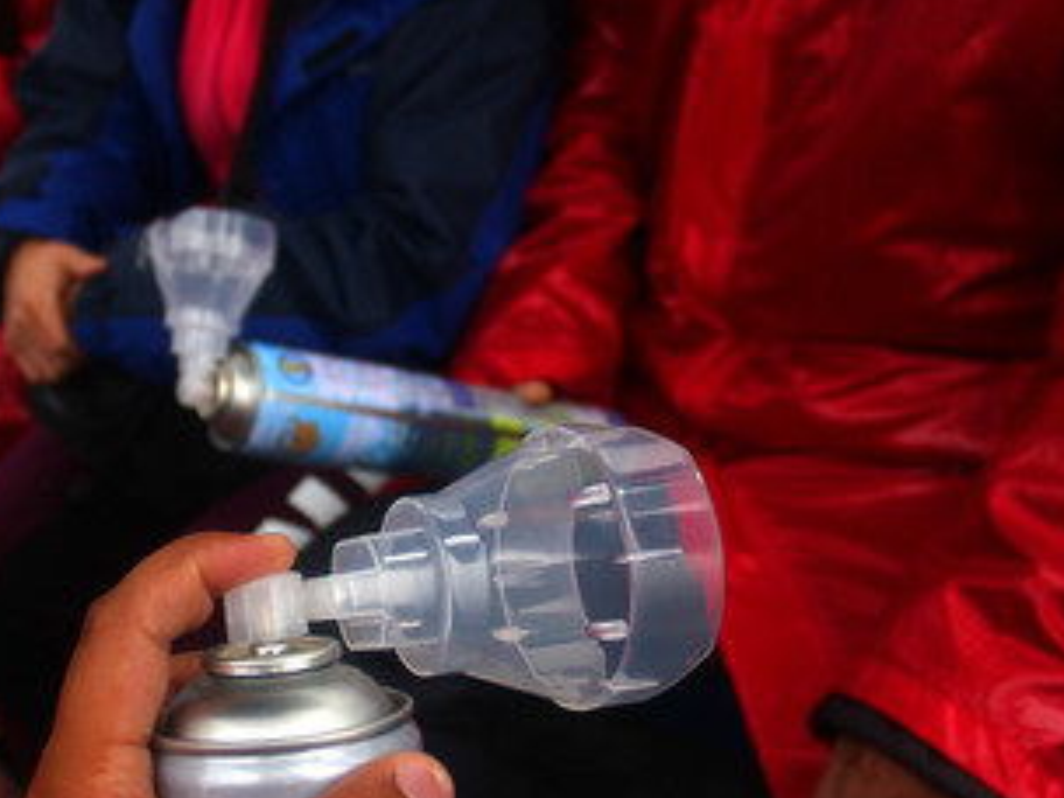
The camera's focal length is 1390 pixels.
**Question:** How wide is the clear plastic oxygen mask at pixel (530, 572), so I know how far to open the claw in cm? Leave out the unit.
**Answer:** 6.4

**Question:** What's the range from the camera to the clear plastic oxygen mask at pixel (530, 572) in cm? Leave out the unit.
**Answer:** 36.9

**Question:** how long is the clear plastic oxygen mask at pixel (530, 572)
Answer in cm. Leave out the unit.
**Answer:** 13.0

